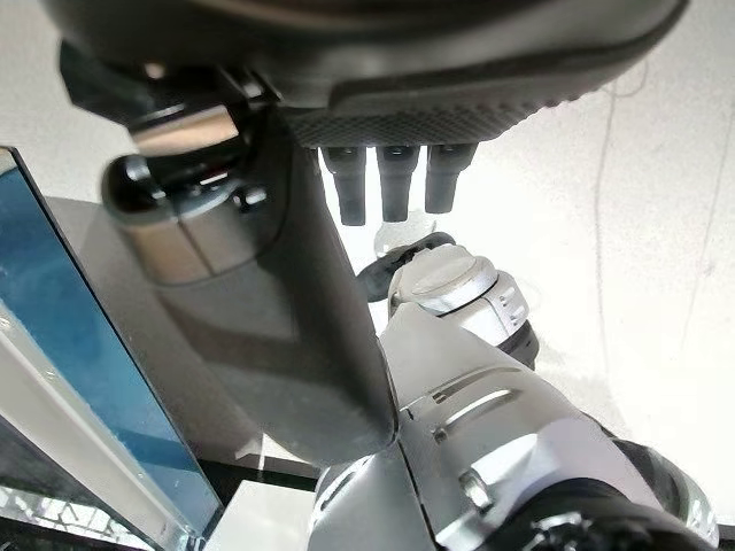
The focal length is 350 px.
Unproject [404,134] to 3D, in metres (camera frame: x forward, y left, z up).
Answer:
(0.080, -0.009, 0.034)

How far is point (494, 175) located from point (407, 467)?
56.3cm

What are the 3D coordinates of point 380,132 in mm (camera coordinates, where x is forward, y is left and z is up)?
(80, -3, 35)

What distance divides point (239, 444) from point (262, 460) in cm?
7.1

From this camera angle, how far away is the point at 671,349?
2.091 feet

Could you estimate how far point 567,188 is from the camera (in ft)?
1.856

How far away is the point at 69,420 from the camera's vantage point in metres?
0.278

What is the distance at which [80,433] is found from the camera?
290 mm

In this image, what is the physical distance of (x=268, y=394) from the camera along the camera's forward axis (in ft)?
0.236

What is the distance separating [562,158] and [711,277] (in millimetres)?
346

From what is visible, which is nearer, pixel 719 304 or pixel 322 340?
pixel 322 340

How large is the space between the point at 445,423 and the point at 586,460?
0.037 metres

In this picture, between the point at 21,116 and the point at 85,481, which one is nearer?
the point at 85,481

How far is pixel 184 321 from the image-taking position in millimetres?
61

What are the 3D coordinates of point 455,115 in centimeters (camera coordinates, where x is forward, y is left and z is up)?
(6.8, -1.7, 3.3)

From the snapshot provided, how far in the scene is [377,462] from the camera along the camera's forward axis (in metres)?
0.116

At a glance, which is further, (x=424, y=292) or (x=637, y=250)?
(x=637, y=250)

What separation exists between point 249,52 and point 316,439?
78mm

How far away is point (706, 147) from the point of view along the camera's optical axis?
1.796 ft

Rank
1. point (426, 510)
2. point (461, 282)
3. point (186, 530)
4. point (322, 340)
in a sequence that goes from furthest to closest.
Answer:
point (186, 530) > point (461, 282) > point (426, 510) > point (322, 340)

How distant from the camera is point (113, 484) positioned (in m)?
0.337

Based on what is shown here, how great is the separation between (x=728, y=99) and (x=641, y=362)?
449 millimetres

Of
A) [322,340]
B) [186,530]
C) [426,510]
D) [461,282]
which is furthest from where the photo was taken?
[186,530]
